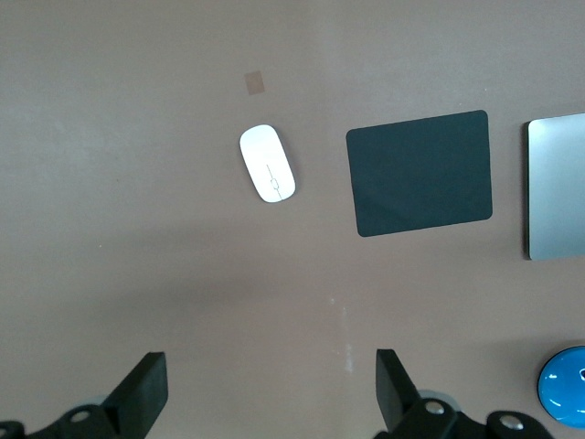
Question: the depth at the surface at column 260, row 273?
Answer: The surface at column 260, row 273 sits about 0.559 metres away.

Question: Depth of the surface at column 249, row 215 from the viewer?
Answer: Depth: 0.541 metres.

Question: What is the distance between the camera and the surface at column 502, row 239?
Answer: 0.543 metres, roughly.

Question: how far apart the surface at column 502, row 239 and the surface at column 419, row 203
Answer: ~0.144 metres

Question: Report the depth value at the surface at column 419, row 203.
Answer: About 0.533 metres.

